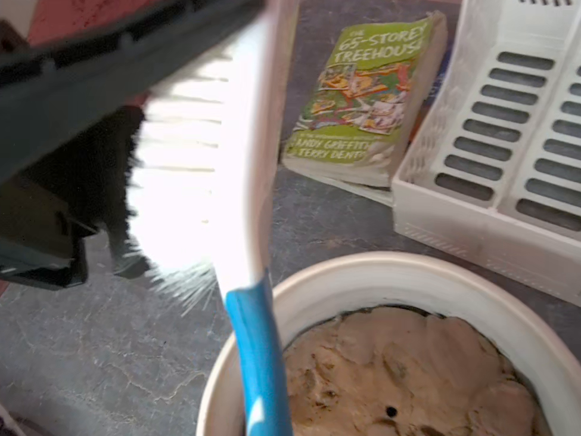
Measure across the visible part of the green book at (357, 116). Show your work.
Real size ≈ 20.4 cm
Edges: (331, 182), (395, 22)
Size in the image = √((395 − 331)² + (182 − 22)²) = 172 px
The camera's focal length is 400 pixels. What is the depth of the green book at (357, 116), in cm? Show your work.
Depth = focal length × real size / size in the image = 400 × 20.4 / 172 = 47.4 cm
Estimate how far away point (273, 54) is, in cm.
8.6
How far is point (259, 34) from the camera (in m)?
0.085
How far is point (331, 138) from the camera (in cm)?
44.7
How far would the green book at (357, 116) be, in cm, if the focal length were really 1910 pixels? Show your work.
Depth = focal length × real size / size in the image = 1910 × 20.4 / 172 = 226.5 cm
